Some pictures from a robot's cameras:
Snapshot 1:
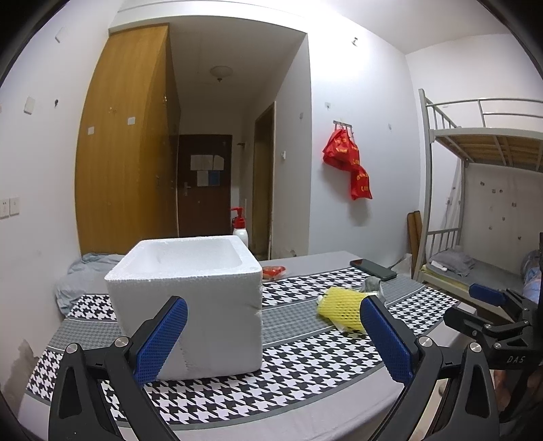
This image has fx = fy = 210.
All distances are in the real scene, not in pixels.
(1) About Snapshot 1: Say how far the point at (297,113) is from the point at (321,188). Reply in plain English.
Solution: A string stretched from the point at (297,113) to the point at (321,188) would measure 0.75m.
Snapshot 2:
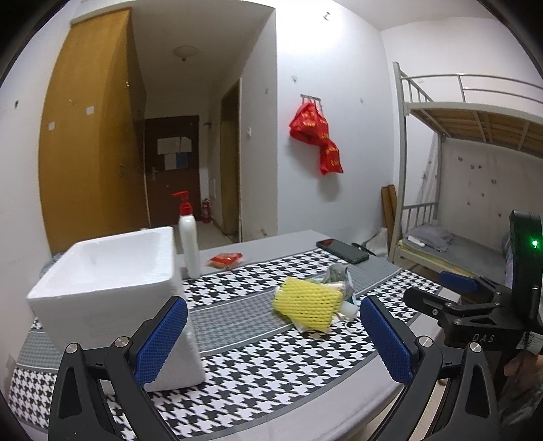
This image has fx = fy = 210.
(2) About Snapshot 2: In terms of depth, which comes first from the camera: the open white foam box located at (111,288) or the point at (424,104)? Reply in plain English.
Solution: Comparing the open white foam box located at (111,288) and the point at (424,104), the smaller distance from the camera belongs to the open white foam box located at (111,288).
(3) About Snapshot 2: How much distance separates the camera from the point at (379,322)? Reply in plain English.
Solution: Looking through the camera, the point at (379,322) is about 0.09m away.
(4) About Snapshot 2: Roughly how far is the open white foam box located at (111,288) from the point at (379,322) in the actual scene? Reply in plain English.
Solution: The segment joining the open white foam box located at (111,288) and the point at (379,322) has a length of 0.19m.
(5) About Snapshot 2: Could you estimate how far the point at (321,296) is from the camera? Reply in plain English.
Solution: Along the camera's viewing axis, the point at (321,296) is 0.30m out.
